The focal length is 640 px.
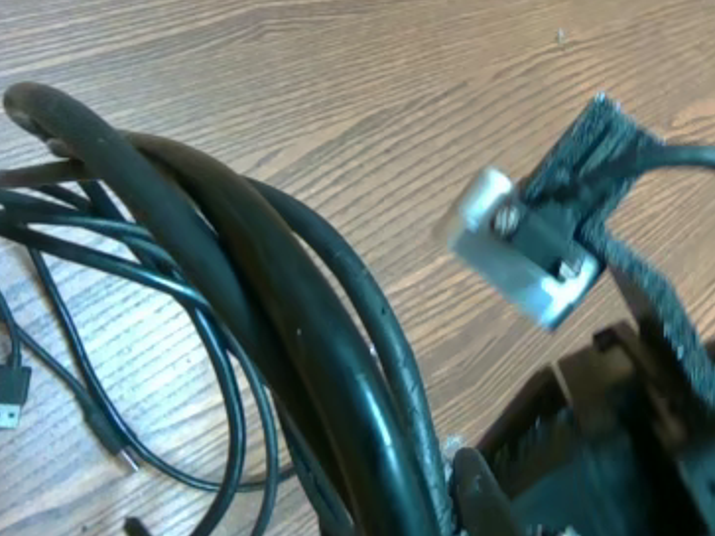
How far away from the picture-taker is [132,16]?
1.406 feet

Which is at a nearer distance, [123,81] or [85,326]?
[85,326]

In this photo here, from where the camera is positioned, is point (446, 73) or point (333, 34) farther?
point (446, 73)

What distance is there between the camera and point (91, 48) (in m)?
0.412

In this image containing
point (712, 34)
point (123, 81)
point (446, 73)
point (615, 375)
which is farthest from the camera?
point (712, 34)

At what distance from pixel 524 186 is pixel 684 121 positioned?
63.1 cm

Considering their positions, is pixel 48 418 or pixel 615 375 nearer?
pixel 615 375

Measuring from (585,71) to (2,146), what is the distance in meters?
0.501

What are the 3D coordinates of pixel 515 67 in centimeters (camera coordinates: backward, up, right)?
(-57.1, 18.4, 14.5)

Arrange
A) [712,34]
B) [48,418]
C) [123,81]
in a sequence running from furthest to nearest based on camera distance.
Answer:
[712,34] > [123,81] > [48,418]

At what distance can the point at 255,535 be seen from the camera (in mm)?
369

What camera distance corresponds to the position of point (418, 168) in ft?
1.614

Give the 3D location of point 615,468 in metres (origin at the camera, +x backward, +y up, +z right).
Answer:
(-0.135, -0.044, 0.056)

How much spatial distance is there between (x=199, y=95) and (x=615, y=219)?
0.377 m

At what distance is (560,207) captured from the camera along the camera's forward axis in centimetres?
14.5

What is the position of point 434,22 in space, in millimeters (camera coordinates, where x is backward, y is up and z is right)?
(-543, 212, 67)

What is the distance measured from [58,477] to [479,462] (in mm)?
317

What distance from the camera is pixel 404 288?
45.6 centimetres

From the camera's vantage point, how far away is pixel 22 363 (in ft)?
1.153

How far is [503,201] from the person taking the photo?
0.486 feet

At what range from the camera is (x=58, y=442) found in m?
0.348

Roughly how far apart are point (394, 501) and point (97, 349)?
0.337 m

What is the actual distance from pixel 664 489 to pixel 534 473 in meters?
0.028
